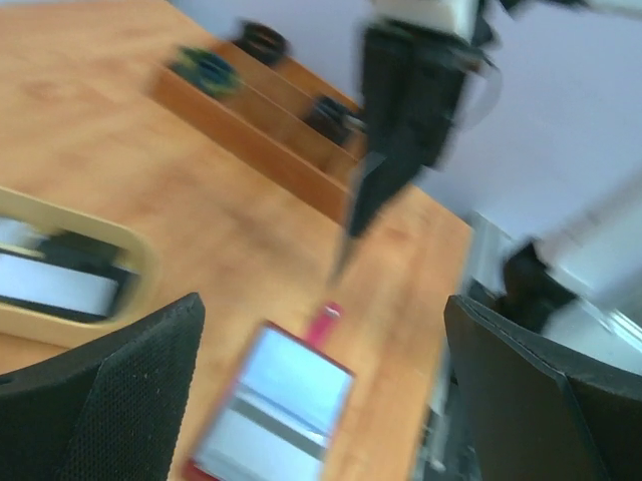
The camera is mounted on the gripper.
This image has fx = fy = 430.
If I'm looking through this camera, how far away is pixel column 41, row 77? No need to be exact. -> 20 inches
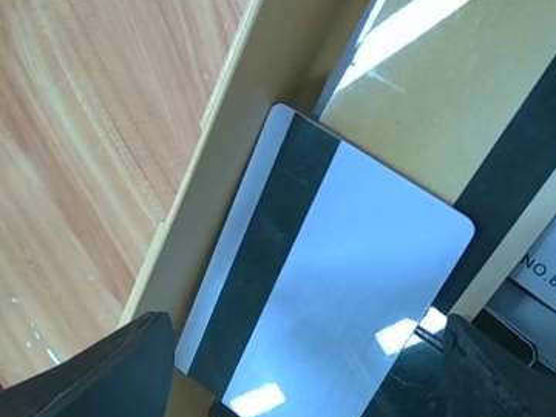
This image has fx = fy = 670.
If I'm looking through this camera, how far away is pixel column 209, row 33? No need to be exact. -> 7 inches
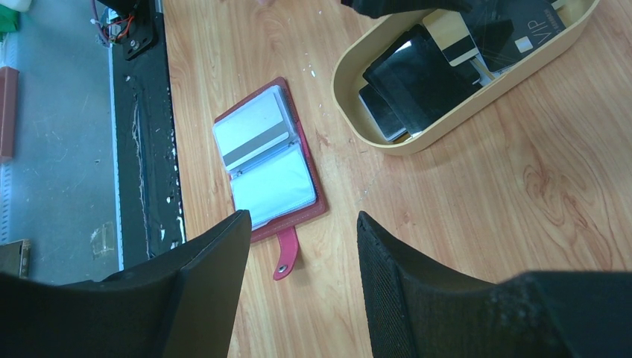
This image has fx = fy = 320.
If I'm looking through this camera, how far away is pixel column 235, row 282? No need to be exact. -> 5 inches
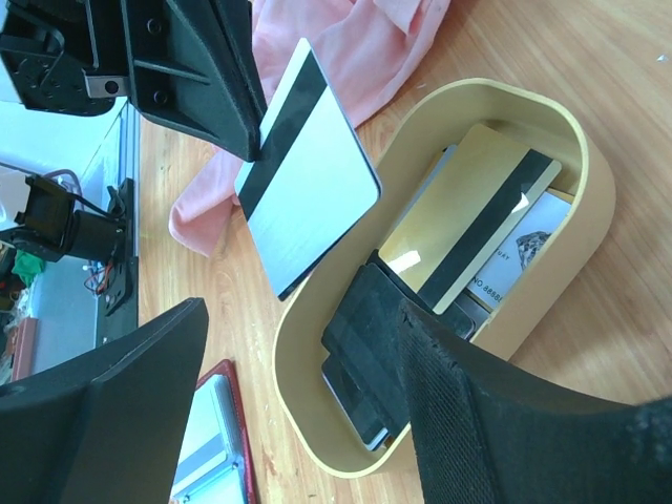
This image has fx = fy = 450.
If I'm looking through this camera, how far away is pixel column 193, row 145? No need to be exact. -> 21 inches
